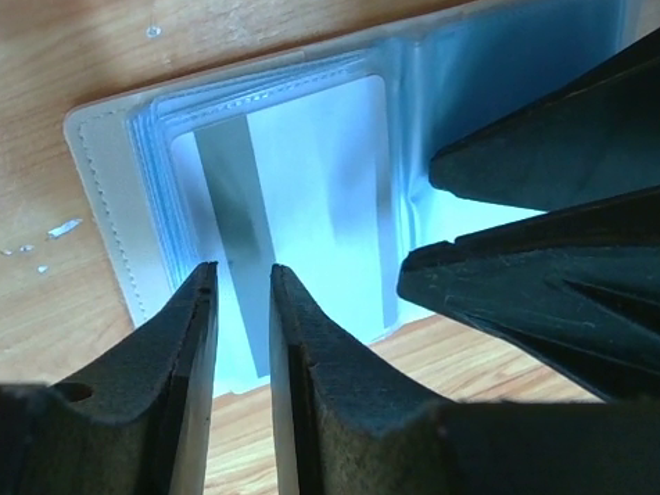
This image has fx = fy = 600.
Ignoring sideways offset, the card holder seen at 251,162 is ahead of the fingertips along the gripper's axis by 2cm.
